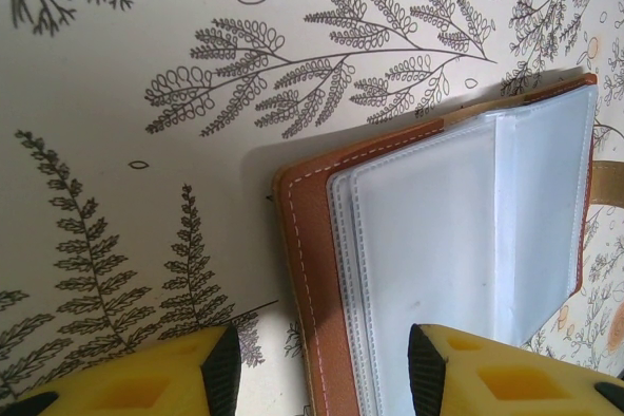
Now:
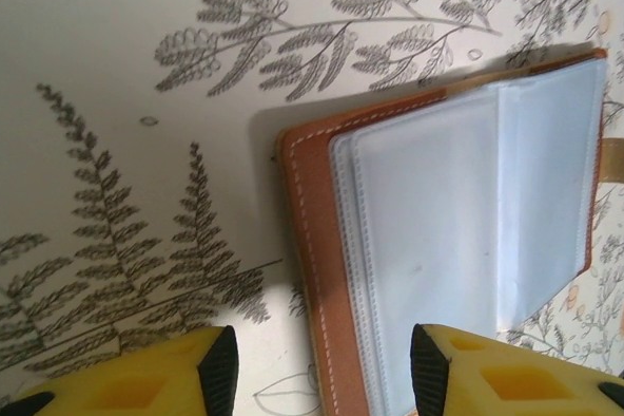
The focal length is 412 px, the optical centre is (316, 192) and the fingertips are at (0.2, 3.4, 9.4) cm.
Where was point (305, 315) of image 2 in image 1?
[301, 356]
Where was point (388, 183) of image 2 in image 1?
[387, 219]
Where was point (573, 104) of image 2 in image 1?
[567, 130]
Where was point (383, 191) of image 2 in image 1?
[382, 228]
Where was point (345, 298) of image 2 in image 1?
[343, 337]
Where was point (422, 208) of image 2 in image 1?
[420, 243]
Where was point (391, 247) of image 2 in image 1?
[390, 284]
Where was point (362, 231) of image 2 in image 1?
[360, 270]
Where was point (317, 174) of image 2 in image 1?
[315, 214]
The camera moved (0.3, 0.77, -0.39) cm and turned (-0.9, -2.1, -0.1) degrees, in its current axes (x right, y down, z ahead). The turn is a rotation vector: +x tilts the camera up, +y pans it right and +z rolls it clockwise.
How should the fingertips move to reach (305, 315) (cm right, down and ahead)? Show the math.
Same point in image 1: (301, 356)
Lens distortion: small
With the camera's turn undone = (301, 356) rotated by (0.9, 2.1, 0.1) degrees = (316, 348)
Parallax in y = 348 - 315 = 33 px
Pixels from centre = 348 - 192 = 156 px
Depth = (focal length × move down - pixels from centre × move ahead) / parallax = (412 × 0.77 - 156 × (-0.39)) / 33 = (317.24 - (-60.84)) / 33 = 378.08 / 33 = 11.5 cm
Right of the camera = (x - centre x) × depth / focal length = (305 - 316) × 11.5 / 412 = -0.3 cm
Down from the camera = (y - centre y) × depth / focal length = (315 - 192) × 11.5 / 412 = 3.4 cm
From the fingertips = (right, down, depth) - fingertips = (-0.3, 3.4, 11.5) - (0.2, 3.4, 9.4) = (-0.5, 0.0, 2.1) cm
If I closed now, would that point be between the fingertips? no
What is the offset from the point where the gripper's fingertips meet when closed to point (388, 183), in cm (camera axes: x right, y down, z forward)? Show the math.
Same point in image 1: (387, 219)
Lens distortion: small
With the camera's turn undone = (387, 219) rotated by (0.9, 2.1, 0.1) degrees = (403, 213)
Parallax in y = 213 - 183 = 30 px
Pixels from centre = 213 - 192 = 21 px
Depth = (focal length × move down - pixels from centre × move ahead) / parallax = (412 × 0.77 - 21 × (-0.39)) / 30 = (317.24 - (-8.19)) / 30 = 325.43 / 30 = 10.8 cm
Right of the camera = (x - centre x) × depth / focal length = (388 - 316) × 10.8 / 412 = 1.9 cm
Down from the camera = (y - centre y) × depth / focal length = (183 - 192) × 10.8 / 412 = -0.2 cm
From the fingertips = (right, down, depth) - fingertips = (1.9, -0.2, 10.8) - (0.2, 3.4, 9.4) = (1.7, -3.6, 1.4) cm
If I closed now, would that point be between the fingertips? no
